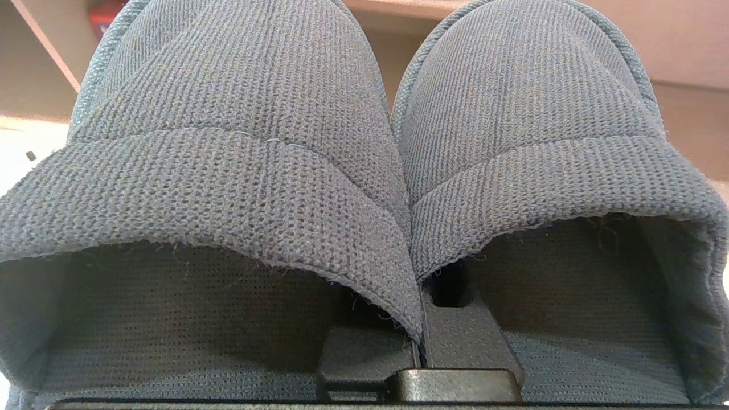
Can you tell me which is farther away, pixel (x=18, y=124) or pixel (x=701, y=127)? Pixel (x=701, y=127).
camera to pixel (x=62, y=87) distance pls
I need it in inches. Approximately 34.6 in.
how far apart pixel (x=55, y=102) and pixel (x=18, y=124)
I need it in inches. Approximately 4.4 in.
